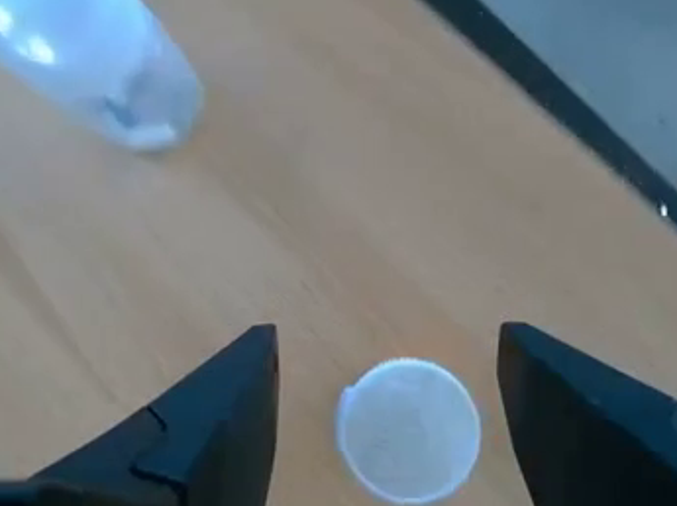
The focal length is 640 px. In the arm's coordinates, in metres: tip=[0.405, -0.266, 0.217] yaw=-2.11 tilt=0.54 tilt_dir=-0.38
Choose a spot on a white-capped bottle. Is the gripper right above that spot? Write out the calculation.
White-capped bottle: at (409, 430)
Spot straight below the gripper: (403, 351)
Error right in the image ≈ 0.001 m
Error up in the image ≈ -0.021 m
Image right, in the arm's axes = (cos(yaw), sin(yaw)) = (cos(-2.11), sin(-2.11)) = (-0.513, -0.858)
Image up, in the arm's axes = (-sin(yaw), cos(yaw)) = (0.858, -0.513)
Move = error right * image right + error up * image up = 0.001 * (-0.513, -0.858) + (-0.021) * (0.858, -0.513) = (-0.019, 0.010) m
New position = tip + move = (0.405, -0.266) + (-0.019, 0.010) = (0.386, -0.256) m
Length of the move = sqrt((-0.019)^2 + 0.010^2) = 0.021 m
Lined up (within 0.02 m)? 0.021 >= 0.02, so no
